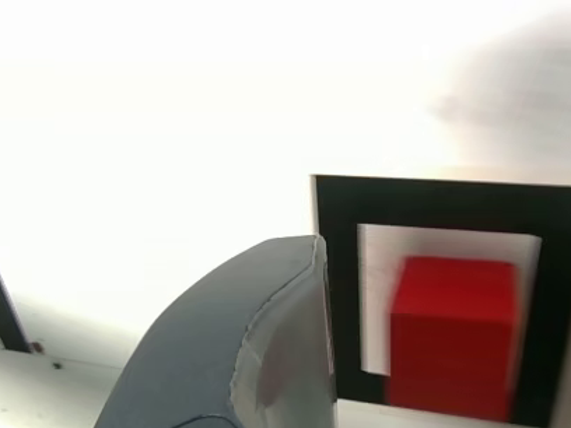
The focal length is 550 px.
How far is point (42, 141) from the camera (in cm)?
22.3
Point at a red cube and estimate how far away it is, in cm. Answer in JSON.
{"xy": [455, 312], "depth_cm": 16.9}
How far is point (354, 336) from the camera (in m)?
0.229
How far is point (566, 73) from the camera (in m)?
0.158
